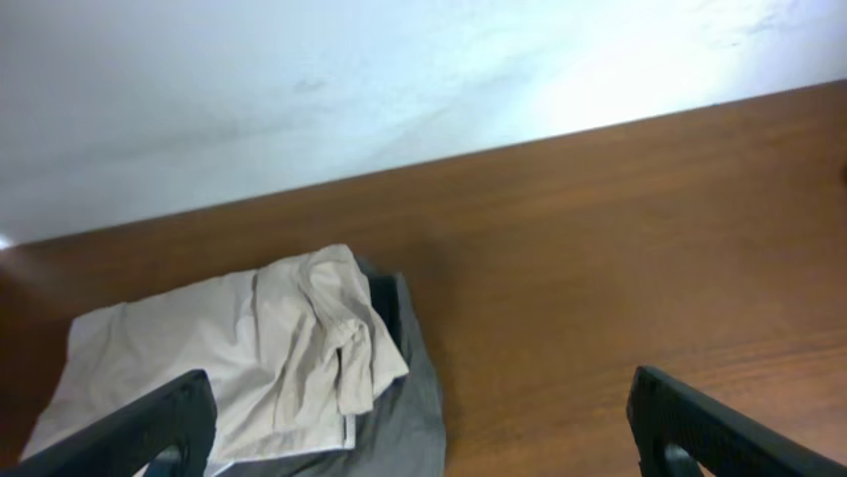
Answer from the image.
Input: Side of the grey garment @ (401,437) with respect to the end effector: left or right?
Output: Left!
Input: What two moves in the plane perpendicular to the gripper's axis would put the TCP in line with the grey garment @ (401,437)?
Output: It's 0.9 in to the left and 10.9 in down in the gripper's frame.
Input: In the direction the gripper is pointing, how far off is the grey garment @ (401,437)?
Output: Estimated 8.3 in.
